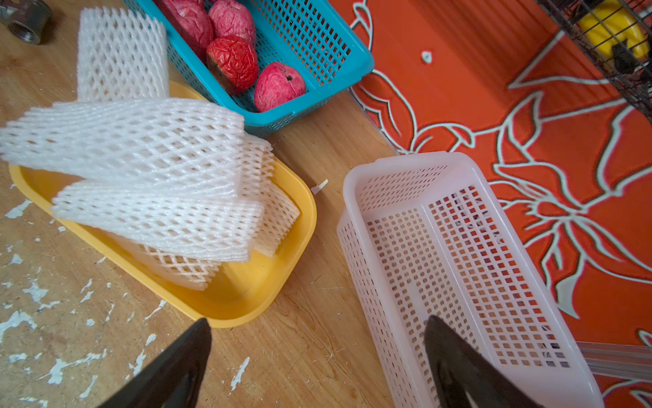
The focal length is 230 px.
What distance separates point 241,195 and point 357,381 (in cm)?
25.0

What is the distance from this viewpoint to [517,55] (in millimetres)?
312

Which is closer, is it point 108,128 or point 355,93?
point 108,128

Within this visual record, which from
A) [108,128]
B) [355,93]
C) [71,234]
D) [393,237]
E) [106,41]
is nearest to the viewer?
[108,128]

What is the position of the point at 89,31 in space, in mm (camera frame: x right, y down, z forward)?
(-199, -135, 197)

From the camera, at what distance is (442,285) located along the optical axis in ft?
1.247

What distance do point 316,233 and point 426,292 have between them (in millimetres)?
197

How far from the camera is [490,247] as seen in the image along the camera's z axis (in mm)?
358

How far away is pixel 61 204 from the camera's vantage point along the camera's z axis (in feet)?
0.524

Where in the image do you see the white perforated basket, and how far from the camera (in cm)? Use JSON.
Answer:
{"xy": [458, 247], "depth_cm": 39.4}

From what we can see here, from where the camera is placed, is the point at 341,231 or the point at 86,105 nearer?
the point at 86,105

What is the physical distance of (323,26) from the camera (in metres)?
0.381

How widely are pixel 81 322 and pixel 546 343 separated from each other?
55.1 cm

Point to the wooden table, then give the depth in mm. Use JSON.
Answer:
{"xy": [310, 353], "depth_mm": 266}

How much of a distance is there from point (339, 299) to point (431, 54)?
39.0 cm

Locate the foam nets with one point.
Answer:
(141, 148)

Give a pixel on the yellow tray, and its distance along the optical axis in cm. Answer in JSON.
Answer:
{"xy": [247, 308], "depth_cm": 21.9}

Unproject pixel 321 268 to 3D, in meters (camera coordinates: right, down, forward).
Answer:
(0.004, 0.088, 0.312)

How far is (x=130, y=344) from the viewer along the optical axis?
210 millimetres

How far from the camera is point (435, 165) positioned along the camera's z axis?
336 millimetres

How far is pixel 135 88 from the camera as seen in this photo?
20.1 cm
